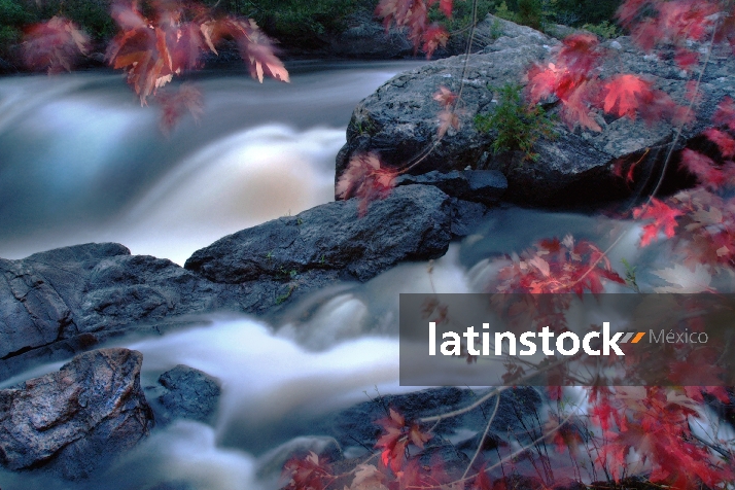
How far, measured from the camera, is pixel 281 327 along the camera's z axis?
417cm

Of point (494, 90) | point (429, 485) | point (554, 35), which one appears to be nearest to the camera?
point (429, 485)

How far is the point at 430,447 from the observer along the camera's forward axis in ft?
8.89

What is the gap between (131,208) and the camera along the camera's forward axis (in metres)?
6.05

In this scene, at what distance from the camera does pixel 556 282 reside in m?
2.65

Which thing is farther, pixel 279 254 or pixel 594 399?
pixel 279 254

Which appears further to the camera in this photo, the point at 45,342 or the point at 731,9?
the point at 45,342

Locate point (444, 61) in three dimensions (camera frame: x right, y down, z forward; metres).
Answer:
(0.91, -2.18, 6.10)

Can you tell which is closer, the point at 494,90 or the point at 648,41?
the point at 648,41

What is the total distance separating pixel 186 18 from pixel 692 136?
204 inches

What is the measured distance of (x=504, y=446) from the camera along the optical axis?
2.85 metres

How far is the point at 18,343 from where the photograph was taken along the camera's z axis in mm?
3588

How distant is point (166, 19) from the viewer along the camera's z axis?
5.88ft

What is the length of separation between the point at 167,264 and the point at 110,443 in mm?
1956

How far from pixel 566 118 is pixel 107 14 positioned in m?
9.45

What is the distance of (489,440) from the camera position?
288cm

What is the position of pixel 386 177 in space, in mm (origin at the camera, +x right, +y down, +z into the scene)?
(162, -584, 4442)

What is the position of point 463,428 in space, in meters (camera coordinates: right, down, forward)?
(0.56, 1.07, 3.06)

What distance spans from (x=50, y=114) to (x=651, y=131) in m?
7.62

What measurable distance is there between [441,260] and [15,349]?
3.43m

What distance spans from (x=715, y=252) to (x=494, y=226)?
9.90ft

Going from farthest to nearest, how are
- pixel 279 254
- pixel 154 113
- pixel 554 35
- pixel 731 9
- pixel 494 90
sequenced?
1. pixel 554 35
2. pixel 154 113
3. pixel 494 90
4. pixel 279 254
5. pixel 731 9

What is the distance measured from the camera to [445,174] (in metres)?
5.27
